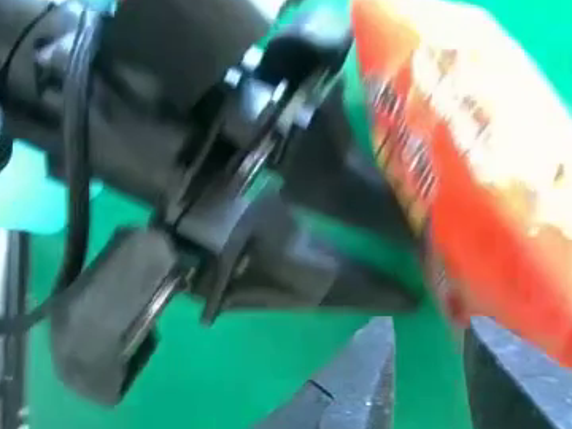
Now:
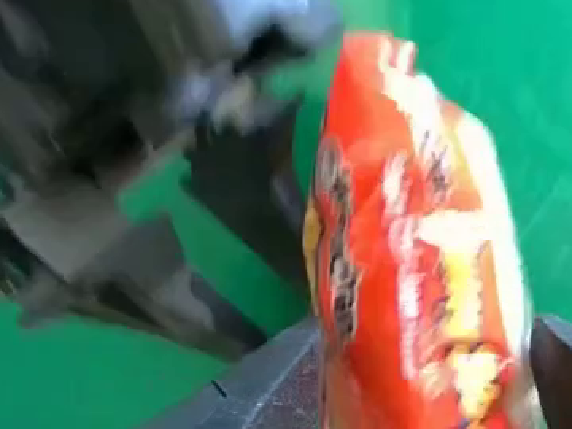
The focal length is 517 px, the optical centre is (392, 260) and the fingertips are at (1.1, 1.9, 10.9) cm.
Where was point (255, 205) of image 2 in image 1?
[338, 185]
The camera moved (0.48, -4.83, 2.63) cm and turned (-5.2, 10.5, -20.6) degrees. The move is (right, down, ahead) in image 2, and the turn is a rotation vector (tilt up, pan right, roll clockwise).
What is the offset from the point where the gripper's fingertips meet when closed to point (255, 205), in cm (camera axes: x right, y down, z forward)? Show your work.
Match in image 1: (338, 185)
Lens distortion: small
With the camera's turn undone = (338, 185) rotated by (5.2, -10.5, 20.6) degrees = (280, 102)
Disparity in y = 102 - 205 = -103 px
Pixels from centre = 102 - 260 = -158 px
Depth = (focal length · move down - pixels from centre · move ahead) / disparity = (517 · (-4.83) - (-158) · 2.63) / (-103) = (-2497.11 - (-415.54)) / (-103) = -2081.57 / (-103) = 20.2 cm
Right of the camera = (x - centre x) · depth / focal length = (255 - 392) · 20.2 / 517 = -5.4 cm
Down from the camera = (y - centre y) · depth / focal length = (205 - 260) · 20.2 / 517 = -2.1 cm
From the fingertips = (right, down, depth) - fingertips = (-5.4, -2.1, 20.2) - (1.1, 1.9, 10.9) = (-6.5, -4.0, 9.3) cm
Between the fingers? no
